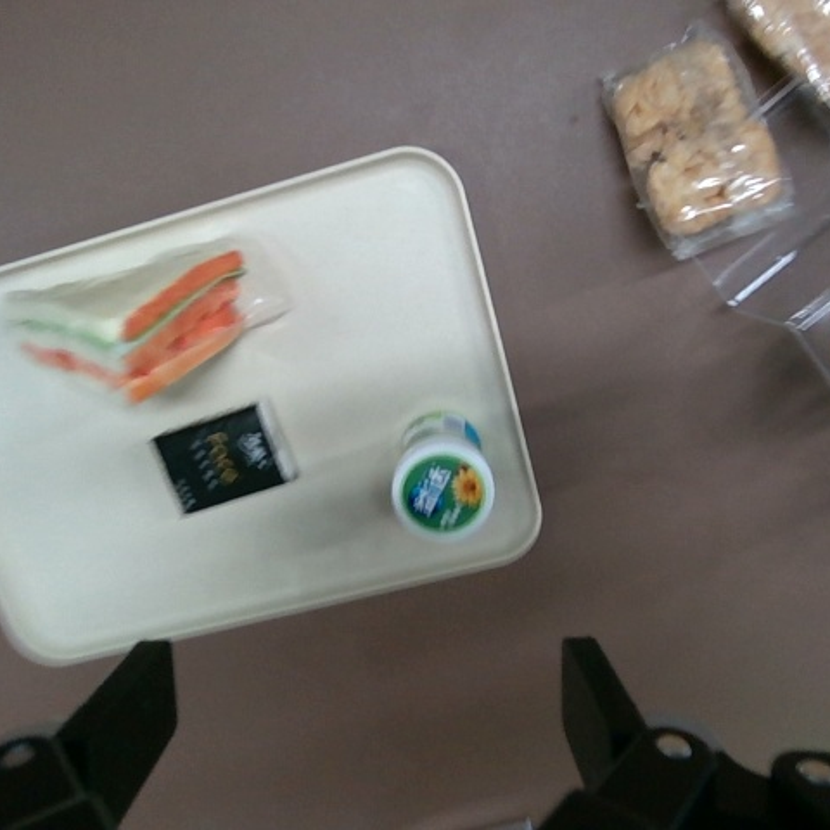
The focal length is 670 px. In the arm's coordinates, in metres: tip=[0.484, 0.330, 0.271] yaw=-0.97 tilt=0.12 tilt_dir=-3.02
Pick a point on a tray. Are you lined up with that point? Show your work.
Tray: pixel (30, 573)
Where the gripper would land: (425, 399)
Offset right in the image ≈ -0.280 m
Offset up in the image ≈ -0.122 m
Image right, in the arm's axes = (cos(yaw), sin(yaw)) = (cos(-0.97), sin(-0.97)) = (0.565, -0.825)
Image up, in the arm's axes = (-sin(yaw), cos(yaw)) = (0.825, 0.565)
Move = offset right × image right + offset up × image up = -0.280 × (0.565, -0.825) + (-0.122) × (0.825, 0.565) = (-0.259, 0.162) m
New position = tip + move = (0.484, 0.330) + (-0.259, 0.162) = (0.225, 0.492) m
Distance to move = √((-0.259)² + 0.162²) = 0.305 m
Lined up (within 0.02 m)? 0.305 ≥ 0.02, so no
